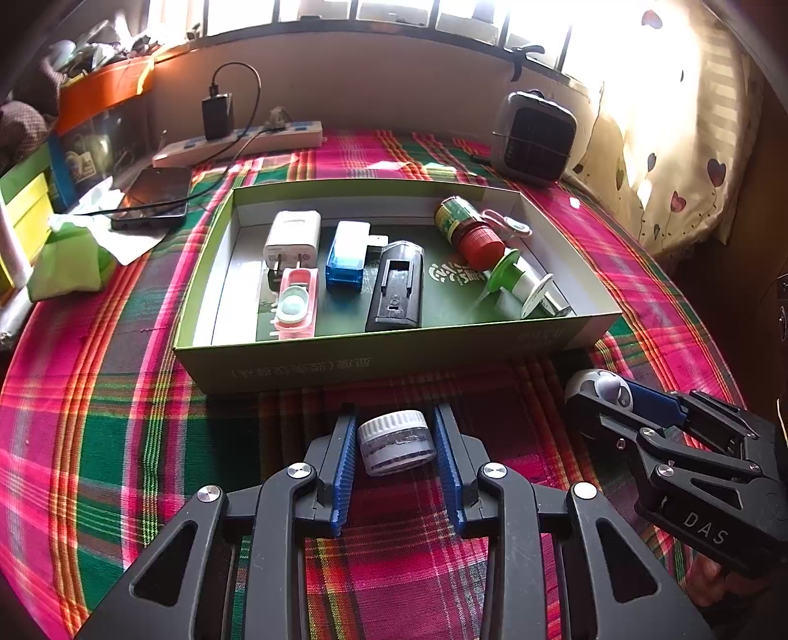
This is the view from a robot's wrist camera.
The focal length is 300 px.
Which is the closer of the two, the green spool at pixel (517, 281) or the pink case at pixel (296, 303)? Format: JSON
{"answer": "pink case"}
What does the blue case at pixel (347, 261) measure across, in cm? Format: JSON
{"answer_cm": 2.1}
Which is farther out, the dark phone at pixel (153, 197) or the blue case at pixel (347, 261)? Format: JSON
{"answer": "dark phone"}
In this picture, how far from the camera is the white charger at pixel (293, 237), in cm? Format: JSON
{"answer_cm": 16.9}
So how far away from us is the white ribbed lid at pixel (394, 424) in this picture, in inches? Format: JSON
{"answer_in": 4.1}
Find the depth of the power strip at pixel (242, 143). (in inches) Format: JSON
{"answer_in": 12.2}
